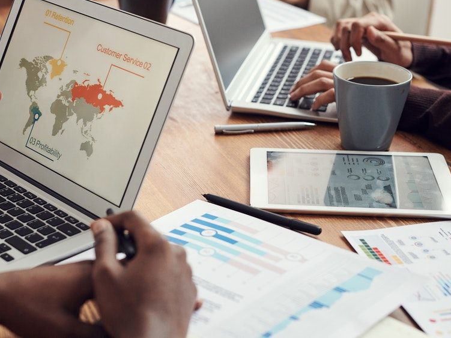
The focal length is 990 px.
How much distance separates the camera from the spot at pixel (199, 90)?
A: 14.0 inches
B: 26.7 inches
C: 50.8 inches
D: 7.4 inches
C
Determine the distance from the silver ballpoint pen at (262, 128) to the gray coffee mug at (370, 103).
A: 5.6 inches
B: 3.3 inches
A
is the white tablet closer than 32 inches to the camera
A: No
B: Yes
A
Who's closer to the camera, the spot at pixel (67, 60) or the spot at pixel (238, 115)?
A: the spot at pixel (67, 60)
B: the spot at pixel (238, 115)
A
